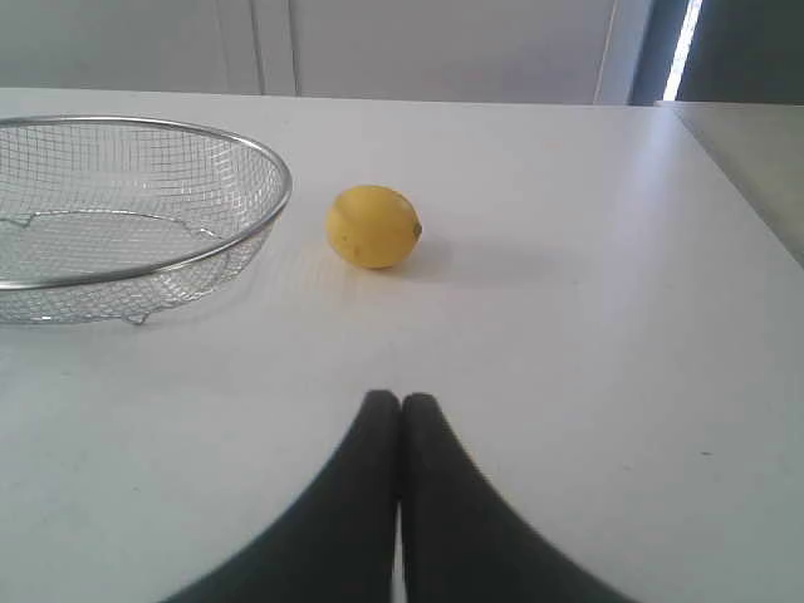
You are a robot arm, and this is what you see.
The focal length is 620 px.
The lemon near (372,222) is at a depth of 0.417 metres.
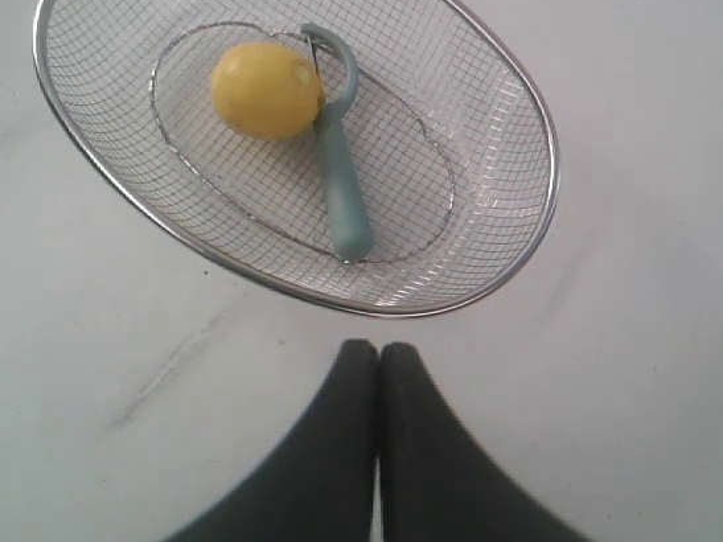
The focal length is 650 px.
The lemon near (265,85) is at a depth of 0.360 metres.
